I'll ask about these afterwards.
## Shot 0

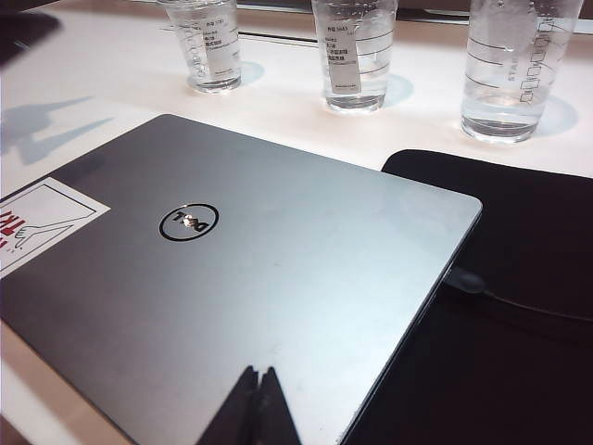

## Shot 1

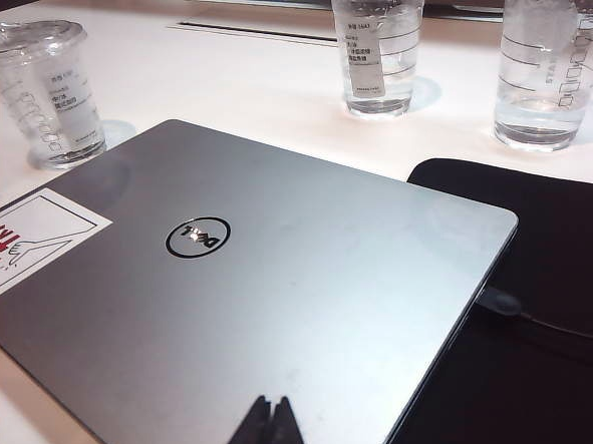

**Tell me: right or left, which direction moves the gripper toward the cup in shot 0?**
right

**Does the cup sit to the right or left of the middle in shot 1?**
left

